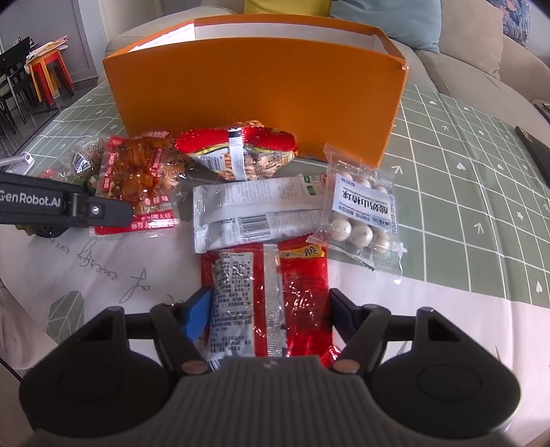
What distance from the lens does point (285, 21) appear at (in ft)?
0.943

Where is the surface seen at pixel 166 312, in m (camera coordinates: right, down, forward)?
(-0.038, 0.029, 0.085)

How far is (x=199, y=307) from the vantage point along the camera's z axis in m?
0.116

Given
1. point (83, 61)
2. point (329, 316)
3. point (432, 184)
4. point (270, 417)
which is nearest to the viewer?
point (270, 417)

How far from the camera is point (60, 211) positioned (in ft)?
0.295

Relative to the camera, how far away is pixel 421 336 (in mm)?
65

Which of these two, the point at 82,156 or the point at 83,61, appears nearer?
the point at 82,156

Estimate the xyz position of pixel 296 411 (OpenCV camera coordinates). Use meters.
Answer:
(0.005, 0.035, 0.041)

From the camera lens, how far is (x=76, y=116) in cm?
35.7

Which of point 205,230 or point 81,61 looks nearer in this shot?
point 205,230

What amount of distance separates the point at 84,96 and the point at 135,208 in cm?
51.1

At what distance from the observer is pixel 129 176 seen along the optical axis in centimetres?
18.7

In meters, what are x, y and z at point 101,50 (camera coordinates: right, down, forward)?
(-1.463, -1.560, 1.421)

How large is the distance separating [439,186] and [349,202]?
0.132 meters

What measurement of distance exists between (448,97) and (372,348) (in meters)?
0.565

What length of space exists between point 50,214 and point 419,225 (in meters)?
0.256

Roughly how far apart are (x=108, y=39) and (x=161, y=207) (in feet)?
8.058

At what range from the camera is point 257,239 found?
178 mm

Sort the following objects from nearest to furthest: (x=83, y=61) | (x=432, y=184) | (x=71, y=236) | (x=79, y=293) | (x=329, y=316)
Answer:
(x=329, y=316), (x=79, y=293), (x=71, y=236), (x=432, y=184), (x=83, y=61)

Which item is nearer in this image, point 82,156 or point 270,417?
point 270,417

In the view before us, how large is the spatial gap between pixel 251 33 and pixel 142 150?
269 mm

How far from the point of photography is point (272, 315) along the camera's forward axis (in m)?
0.132

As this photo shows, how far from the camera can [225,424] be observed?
1.48 inches
